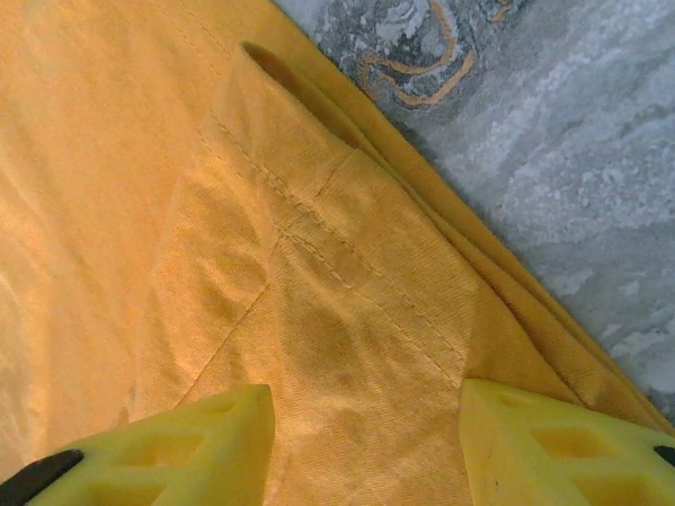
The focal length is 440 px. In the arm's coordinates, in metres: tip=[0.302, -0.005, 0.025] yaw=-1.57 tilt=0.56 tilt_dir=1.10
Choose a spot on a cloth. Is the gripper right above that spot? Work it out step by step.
Cloth: pixel (169, 191)
Spot straight below the gripper: (379, 389)
Gap right in the image ≈ -0.067 m
Gap up in the image ≈ 0.042 m
Image right, in the arm's axes = (cos(yaw), sin(yaw)) = (cos(-1.57), sin(-1.57)) = (0.001, -1.000)
Image up, in the arm's axes = (-sin(yaw), cos(yaw)) = (1.000, 0.001)
Move = gap right × image right + gap up × image up = -0.067 × (0.001, -1.000) + 0.042 × (1.000, 0.001) = (0.042, 0.067) m
Goal = tip + move = (0.302, -0.005) + (0.042, 0.067) = (0.344, 0.062) m
Distance to move = √(0.042² + 0.067²) = 0.079 m
Lined up (within 0.02 m)? 0.079 ≥ 0.02, so no
